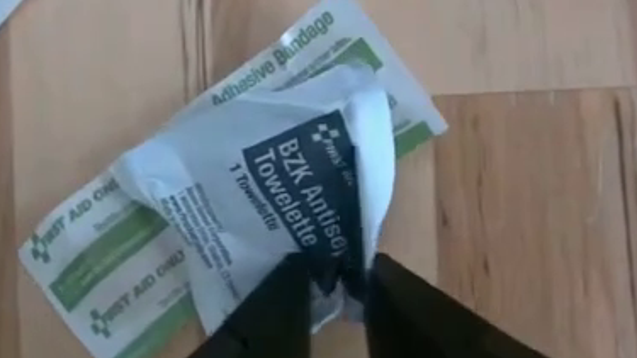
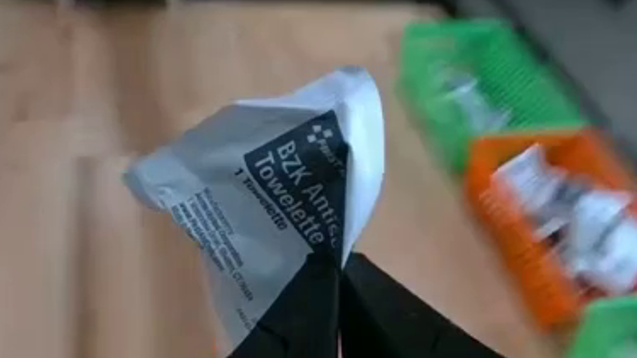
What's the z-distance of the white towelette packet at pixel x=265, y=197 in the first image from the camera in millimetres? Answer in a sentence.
The range from the camera to the white towelette packet at pixel x=265, y=197 in the first image is 84 mm.

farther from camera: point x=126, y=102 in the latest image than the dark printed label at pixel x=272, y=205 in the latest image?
Yes

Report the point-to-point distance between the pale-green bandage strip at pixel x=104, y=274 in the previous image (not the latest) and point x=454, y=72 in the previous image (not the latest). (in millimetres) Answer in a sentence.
Between the pale-green bandage strip at pixel x=104, y=274 in the previous image (not the latest) and point x=454, y=72 in the previous image (not the latest), the distance is 65 mm.

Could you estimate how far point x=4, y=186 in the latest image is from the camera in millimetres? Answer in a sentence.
The estimated depth of point x=4, y=186 in the latest image from the camera is 371 mm.

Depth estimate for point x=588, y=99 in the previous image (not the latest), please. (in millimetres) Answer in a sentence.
Point x=588, y=99 in the previous image (not the latest) is at a depth of 89 mm.

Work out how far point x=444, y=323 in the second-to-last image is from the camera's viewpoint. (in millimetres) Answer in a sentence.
Seen from the camera, point x=444, y=323 in the second-to-last image lies at a depth of 75 mm.

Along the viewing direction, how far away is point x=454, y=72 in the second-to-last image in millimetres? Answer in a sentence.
Point x=454, y=72 in the second-to-last image sits 89 mm from the camera.

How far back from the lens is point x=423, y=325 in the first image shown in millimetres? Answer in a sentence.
Looking through the camera, point x=423, y=325 in the first image shown is about 75 mm away.

